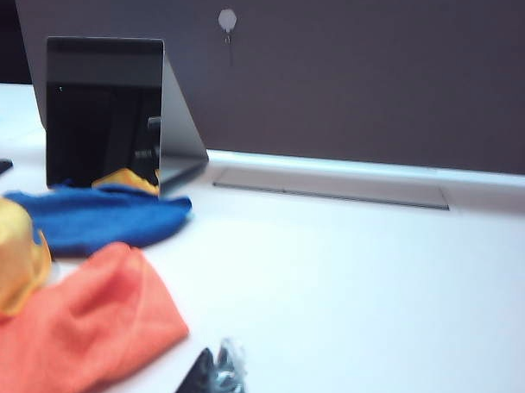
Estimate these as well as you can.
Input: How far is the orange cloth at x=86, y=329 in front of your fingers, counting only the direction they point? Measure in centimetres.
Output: That'd be 14.5 cm.
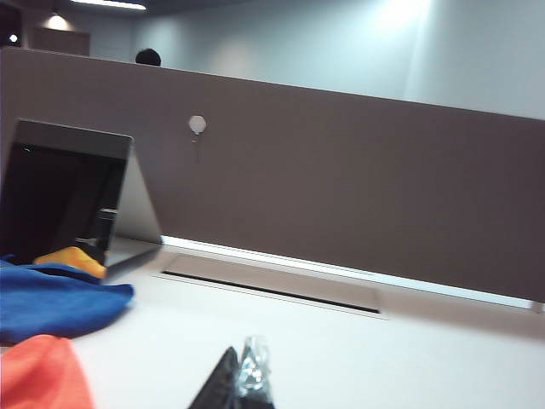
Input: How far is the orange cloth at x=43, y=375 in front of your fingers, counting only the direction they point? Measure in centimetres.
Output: That'd be 15.1 cm.
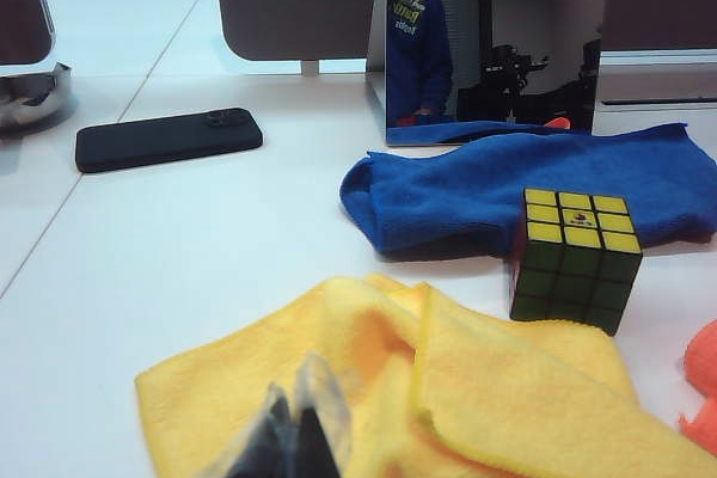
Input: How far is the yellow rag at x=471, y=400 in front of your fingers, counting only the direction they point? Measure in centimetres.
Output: That'd be 8.5 cm.
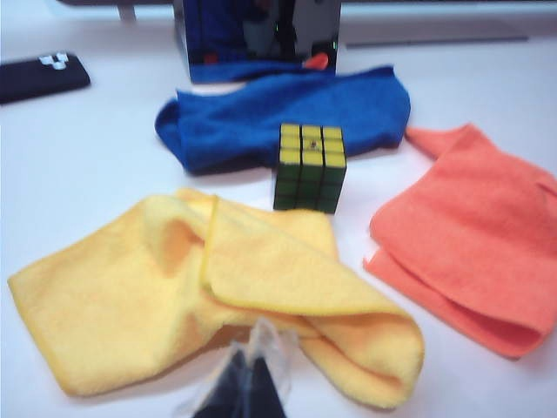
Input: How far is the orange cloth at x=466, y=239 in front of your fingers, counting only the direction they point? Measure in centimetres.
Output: That'd be 22.6 cm.
